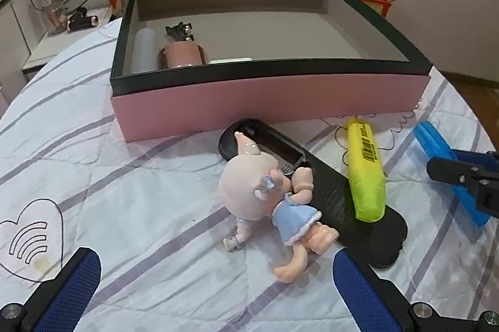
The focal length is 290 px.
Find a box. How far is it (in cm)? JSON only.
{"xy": [302, 66], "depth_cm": 18.8}
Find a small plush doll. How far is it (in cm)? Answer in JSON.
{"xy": [253, 188], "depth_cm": 14.7}
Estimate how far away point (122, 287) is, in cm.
14.8
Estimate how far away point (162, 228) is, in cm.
17.2
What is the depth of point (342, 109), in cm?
22.7
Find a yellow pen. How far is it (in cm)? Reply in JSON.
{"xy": [367, 179], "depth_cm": 16.2}
